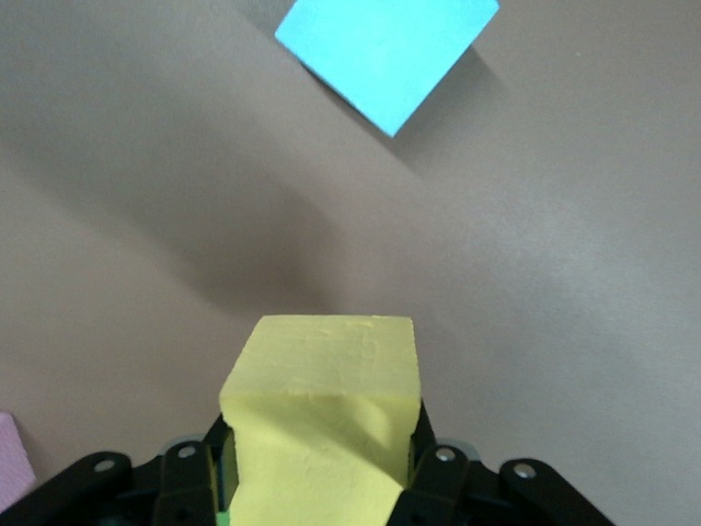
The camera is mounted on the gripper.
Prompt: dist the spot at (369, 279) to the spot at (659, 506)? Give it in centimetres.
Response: Estimated: 27.6 centimetres.

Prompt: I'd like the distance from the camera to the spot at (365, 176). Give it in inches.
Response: 9.2 inches.

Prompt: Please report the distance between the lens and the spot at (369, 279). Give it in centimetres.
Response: About 25.3 centimetres.

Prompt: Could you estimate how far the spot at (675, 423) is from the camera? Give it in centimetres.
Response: Looks like 28.3 centimetres.

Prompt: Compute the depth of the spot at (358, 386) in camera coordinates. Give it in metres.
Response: Approximately 0.127 metres.

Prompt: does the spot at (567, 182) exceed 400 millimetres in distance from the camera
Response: No

